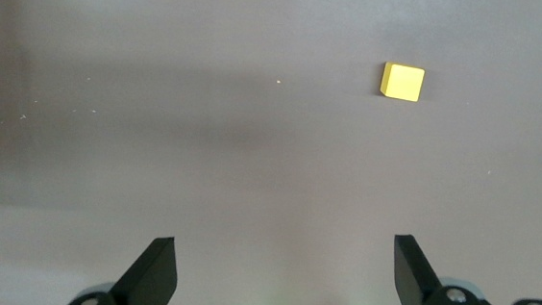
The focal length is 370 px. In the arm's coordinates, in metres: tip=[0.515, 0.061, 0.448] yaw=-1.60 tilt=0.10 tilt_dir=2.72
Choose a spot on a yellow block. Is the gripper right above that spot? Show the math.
Yellow block: pixel (402, 81)
Going straight down, the gripper lands at: (310, 87)
Gap right in the image ≈ 0.138 m
Gap up in the image ≈ 0.015 m
Image right, in the arm's axes = (cos(yaw), sin(yaw)) = (cos(-1.60), sin(-1.60)) = (-0.029, -1.000)
Image up, in the arm's axes = (-sin(yaw), cos(yaw)) = (1.000, -0.029)
Move = gap right × image right + gap up × image up = 0.138 × (-0.029, -1.000) + 0.015 × (1.000, -0.029) = (0.011, -0.138) m
Goal = tip + move = (0.515, 0.061) + (0.011, -0.138) = (0.526, -0.077) m
Length of the move = √(0.011² + (-0.138)²) = 0.138 m
Lined up (within 0.02 m)? 0.138 ≥ 0.02, so no
